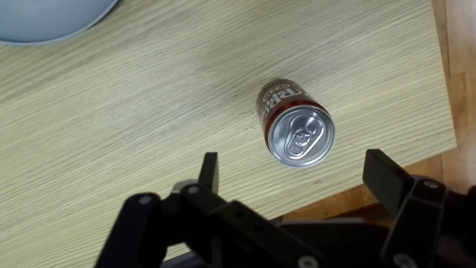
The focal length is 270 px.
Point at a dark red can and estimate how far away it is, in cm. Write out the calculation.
Position in the image: (288, 108)
Endpoints: (269, 150), (314, 100)
Size in pixels = √((314 − 269)² + (150 − 100)²) = 67 px
Real size ≈ 5.3 cm
Distance = focal length × real size ÷ size in pixels = 270 × 5.3 ÷ 67 = 21.4 cm
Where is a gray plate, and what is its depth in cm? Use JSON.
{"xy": [48, 18], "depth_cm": 27.6}
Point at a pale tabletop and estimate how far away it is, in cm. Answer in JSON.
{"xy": [148, 112], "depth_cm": 32.0}
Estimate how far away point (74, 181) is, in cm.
35.2
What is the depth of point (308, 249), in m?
0.075
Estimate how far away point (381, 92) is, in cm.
31.3
